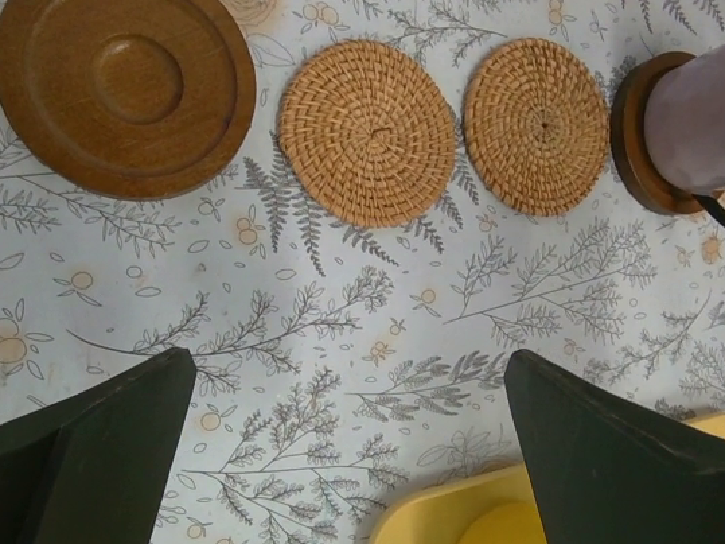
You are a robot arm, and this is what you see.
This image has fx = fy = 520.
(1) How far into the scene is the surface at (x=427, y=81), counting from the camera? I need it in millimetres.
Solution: 293mm
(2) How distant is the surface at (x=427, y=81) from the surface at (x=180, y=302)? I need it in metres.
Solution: 0.177m
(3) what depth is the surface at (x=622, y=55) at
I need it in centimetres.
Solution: 35.1cm
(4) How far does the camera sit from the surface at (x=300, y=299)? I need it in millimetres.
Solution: 272mm
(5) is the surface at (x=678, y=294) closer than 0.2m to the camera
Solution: no
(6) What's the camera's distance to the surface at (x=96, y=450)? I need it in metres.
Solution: 0.094m
